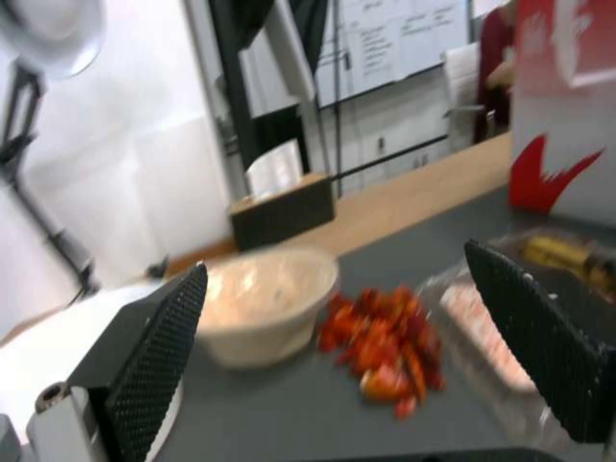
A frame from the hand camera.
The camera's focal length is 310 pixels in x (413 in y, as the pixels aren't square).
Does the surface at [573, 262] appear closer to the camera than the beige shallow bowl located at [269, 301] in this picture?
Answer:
Yep
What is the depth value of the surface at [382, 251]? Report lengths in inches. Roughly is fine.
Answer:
~21 in
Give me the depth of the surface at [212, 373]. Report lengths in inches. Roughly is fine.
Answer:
~16 in
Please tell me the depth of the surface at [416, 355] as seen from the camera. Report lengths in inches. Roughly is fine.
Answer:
~13 in
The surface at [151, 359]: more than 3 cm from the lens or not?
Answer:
Yep
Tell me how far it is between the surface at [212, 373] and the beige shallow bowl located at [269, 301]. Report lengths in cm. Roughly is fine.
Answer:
~10 cm
